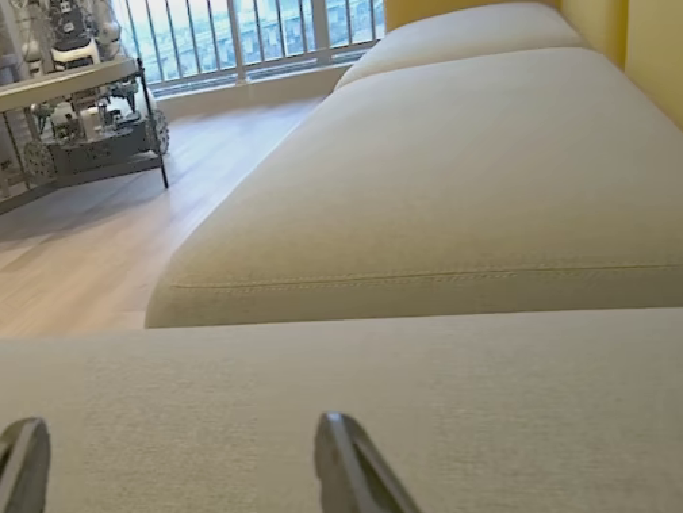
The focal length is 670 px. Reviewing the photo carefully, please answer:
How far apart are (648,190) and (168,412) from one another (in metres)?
0.450

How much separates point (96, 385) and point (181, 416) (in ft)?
0.253

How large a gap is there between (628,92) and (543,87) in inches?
4.44

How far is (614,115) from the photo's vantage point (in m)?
0.830

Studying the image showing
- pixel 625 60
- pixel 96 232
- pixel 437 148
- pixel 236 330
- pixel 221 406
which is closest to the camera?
pixel 221 406

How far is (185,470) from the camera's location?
0.286 meters

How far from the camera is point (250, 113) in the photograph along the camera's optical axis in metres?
3.022

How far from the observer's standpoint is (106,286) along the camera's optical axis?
1.450 meters

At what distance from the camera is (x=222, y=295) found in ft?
2.043

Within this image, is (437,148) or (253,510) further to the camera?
(437,148)

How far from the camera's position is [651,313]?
0.395 metres

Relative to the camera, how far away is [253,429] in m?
0.311

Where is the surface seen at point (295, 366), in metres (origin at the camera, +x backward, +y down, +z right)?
(-0.367, 0.060, -0.023)

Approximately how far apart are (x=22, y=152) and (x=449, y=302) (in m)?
2.269

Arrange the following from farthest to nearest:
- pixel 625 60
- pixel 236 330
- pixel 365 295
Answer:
pixel 625 60 > pixel 365 295 > pixel 236 330

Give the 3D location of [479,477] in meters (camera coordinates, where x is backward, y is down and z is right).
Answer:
(-0.269, 0.085, 0.052)

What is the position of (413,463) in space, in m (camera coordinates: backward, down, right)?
(-0.278, 0.084, 0.029)

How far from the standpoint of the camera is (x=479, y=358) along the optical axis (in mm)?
359

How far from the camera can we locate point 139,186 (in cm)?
219.8

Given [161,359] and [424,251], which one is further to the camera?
[424,251]

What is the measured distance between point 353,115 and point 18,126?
2.022m

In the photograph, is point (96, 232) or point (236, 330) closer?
point (236, 330)

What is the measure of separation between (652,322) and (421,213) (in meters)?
0.279
